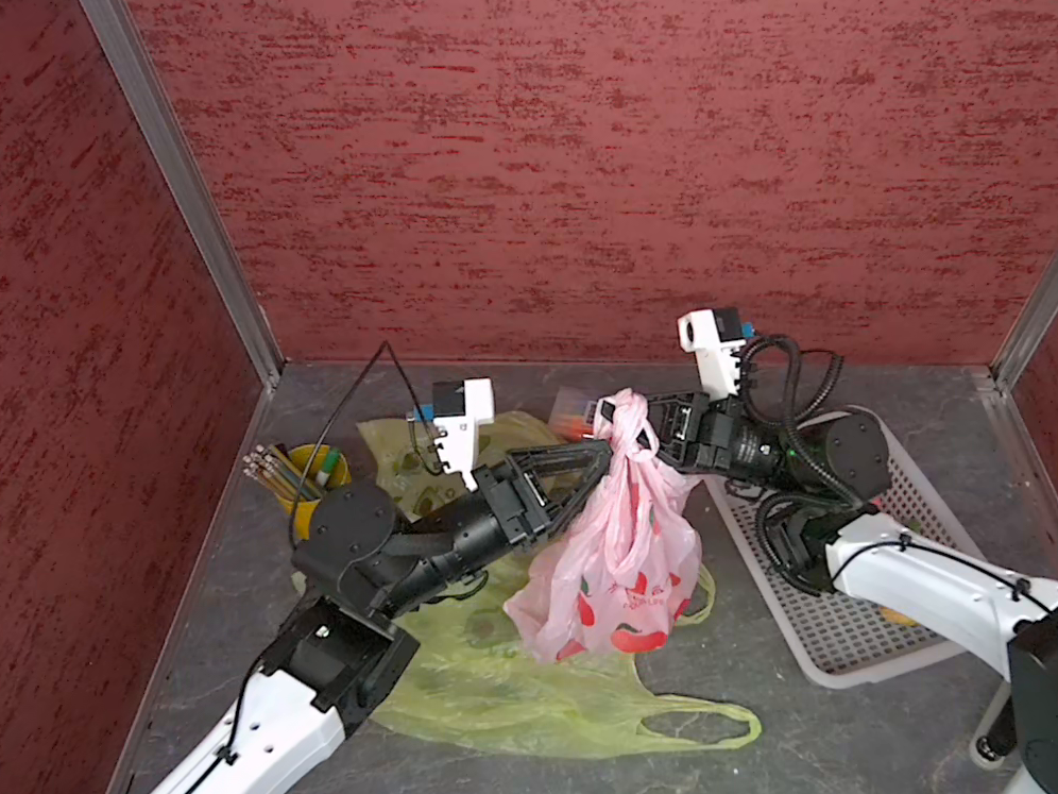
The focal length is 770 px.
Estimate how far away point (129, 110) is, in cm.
90.5
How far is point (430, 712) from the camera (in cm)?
84.5
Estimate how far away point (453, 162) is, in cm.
98.5
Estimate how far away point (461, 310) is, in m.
1.178
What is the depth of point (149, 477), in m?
0.960
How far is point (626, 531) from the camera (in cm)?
66.6
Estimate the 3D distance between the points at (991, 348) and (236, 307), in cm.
117.7
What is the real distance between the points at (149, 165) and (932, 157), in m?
0.983
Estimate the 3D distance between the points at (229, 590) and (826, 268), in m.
0.923
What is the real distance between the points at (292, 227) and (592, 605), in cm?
72.0
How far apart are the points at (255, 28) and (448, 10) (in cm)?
22.3
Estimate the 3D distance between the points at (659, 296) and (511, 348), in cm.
26.1
